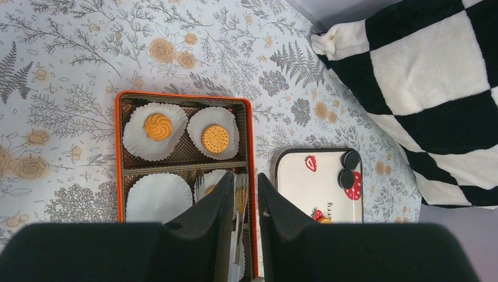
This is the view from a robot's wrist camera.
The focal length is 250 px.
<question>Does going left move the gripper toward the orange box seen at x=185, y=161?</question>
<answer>yes</answer>
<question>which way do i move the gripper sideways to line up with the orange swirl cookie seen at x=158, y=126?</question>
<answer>left</answer>
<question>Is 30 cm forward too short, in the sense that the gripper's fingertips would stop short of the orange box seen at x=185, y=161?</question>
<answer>no</answer>
